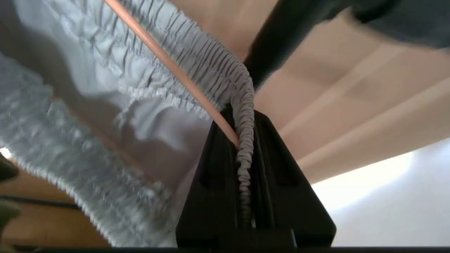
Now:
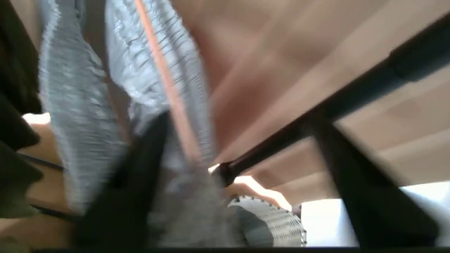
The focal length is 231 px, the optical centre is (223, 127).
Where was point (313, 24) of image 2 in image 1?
[249, 20]
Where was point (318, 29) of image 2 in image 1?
[255, 24]
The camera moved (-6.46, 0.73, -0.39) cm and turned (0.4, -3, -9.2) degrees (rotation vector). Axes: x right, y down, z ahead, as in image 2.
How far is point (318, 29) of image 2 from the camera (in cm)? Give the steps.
Match in image 1: (255, 24)
Lens distortion: small
With the camera's turn undone = (255, 24) rotated by (-0.4, 3, 9.2) degrees = (283, 32)
Parallax in x = 283 − 318 = -35 px
Pixels from centre = 283 − 223 = 60 px
Depth = (focal length × move right − pixels from centre × move ahead) ÷ parallax = (231 × (-6.46) − 60 × (-0.39)) ÷ (-35) = (-1492.26 − (-23.4)) ÷ (-35) = -1468.86 ÷ (-35) = 42.0 cm
